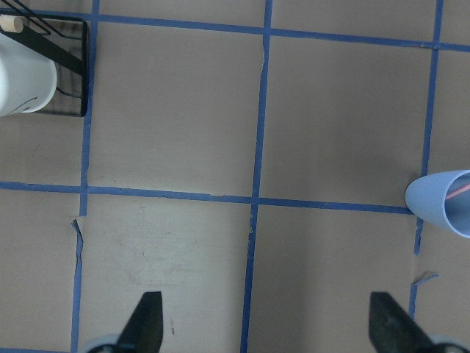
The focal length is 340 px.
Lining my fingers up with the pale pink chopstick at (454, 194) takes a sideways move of 25.7 cm right.
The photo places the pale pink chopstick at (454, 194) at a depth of 42.4 cm.
